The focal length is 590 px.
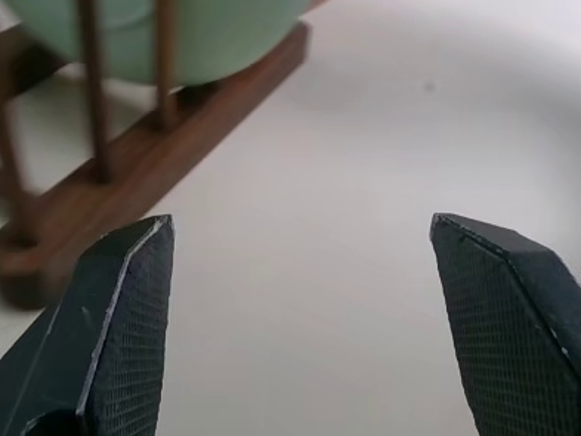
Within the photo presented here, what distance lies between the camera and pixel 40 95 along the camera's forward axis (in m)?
0.277

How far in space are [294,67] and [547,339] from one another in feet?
0.893

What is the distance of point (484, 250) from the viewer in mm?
85

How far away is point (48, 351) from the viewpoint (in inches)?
2.56

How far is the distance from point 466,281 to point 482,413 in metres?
0.019

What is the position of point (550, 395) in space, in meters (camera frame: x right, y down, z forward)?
(0.029, 0.020, 0.068)

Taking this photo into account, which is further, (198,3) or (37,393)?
(198,3)

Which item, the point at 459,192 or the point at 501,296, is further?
the point at 459,192

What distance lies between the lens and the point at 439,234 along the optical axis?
0.106 meters

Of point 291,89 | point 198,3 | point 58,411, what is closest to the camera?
point 58,411

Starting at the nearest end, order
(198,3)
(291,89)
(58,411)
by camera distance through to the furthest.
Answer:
(58,411), (198,3), (291,89)

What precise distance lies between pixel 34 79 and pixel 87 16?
123mm

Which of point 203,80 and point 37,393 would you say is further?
point 203,80

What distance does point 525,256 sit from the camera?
8.0 cm

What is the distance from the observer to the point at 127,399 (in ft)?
0.233

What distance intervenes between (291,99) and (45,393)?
0.843 feet

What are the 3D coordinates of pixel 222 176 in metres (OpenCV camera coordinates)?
(-0.030, -0.018, 0.253)

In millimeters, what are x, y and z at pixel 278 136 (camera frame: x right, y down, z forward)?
(-6, -39, 280)

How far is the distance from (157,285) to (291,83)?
0.239 m

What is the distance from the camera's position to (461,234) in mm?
95

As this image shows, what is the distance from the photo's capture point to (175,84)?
0.243 m

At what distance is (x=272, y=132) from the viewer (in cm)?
28.1
